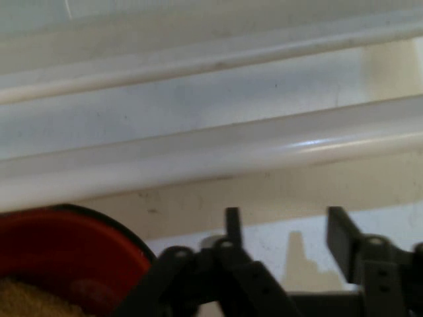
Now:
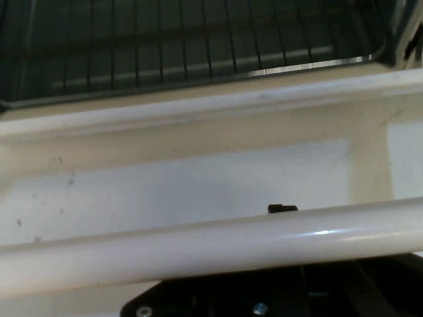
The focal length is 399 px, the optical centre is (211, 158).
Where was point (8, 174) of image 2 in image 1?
out of view
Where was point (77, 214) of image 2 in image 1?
[5, 20]
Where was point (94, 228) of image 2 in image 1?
[26, 35]
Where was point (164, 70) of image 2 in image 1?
out of view
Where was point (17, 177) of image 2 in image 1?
out of view
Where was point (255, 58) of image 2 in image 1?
out of view
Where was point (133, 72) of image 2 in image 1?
out of view
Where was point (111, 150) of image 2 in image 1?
out of view
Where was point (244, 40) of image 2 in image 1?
out of view
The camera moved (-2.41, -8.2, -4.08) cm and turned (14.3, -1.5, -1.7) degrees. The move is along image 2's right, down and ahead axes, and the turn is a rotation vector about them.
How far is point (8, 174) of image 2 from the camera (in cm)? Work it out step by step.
Same point in image 1: out of view, so can't triangulate
Depth ≈ 38.7 cm
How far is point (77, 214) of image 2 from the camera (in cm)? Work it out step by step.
Same point in image 1: (5, 20)
Lens distortion: small
Corrected for the turn = (5, 20) rotated by (-14.3, 1.5, 1.7) degrees = (31, 120)
Disparity in y = 120 - 214 = -94 px
Pixels from centre = 120 - 158 = -38 px
Depth = (focal length * move down - pixels from centre * move ahead) / disparity = (399 * (-8.2) - (-38) * (-4.08)) / (-94) = (-3271.8 - 155.04) / (-94) = -3426.84 / (-94) = 36.5 cm
